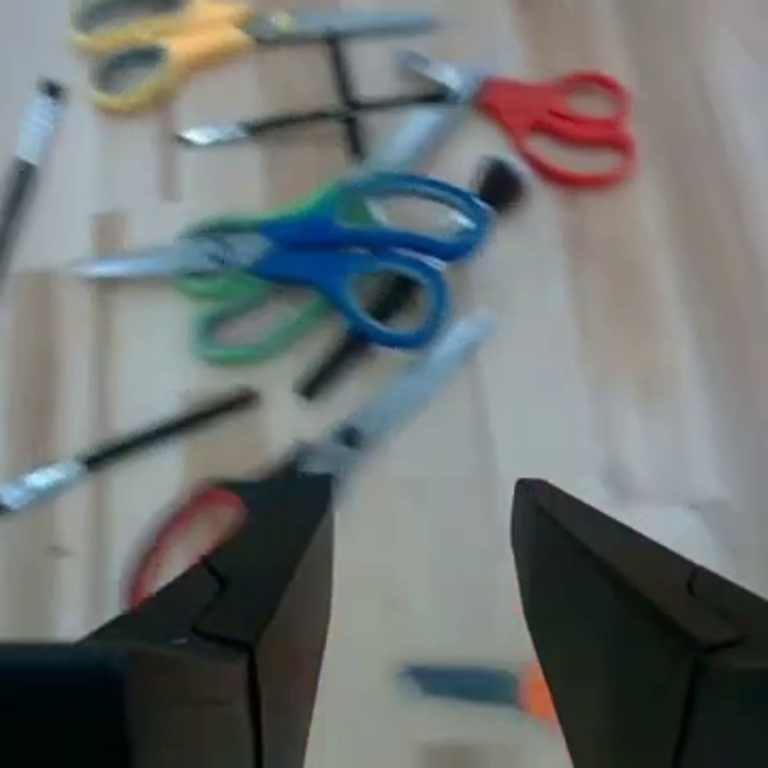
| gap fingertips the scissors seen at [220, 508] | 7.9 in |
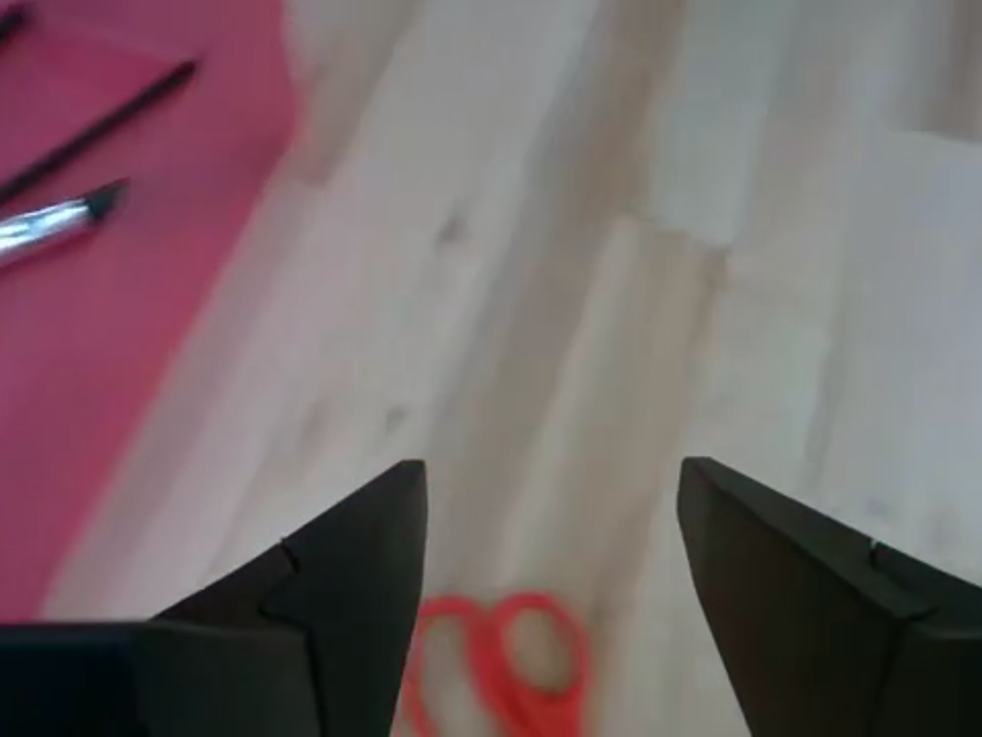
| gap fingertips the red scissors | 4.6 in |
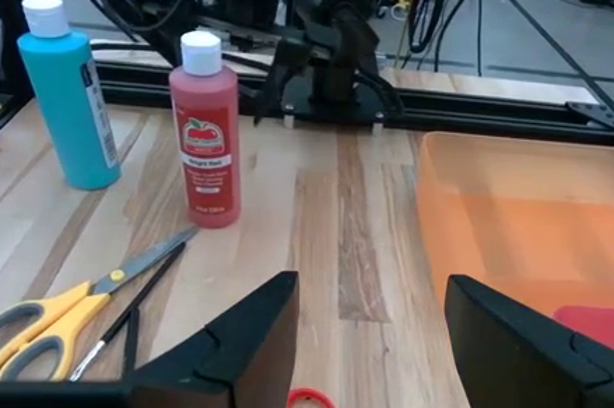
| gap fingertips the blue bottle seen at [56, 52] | 13.8 in |
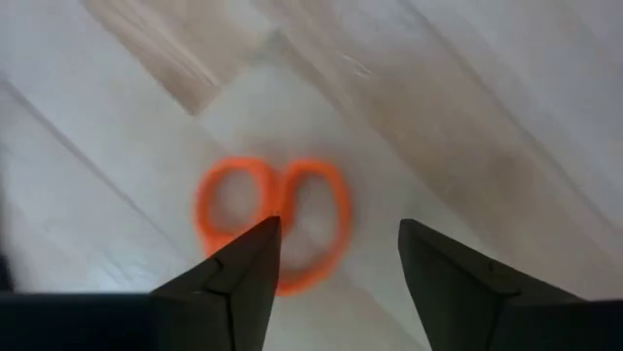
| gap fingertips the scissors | 1.2 in |
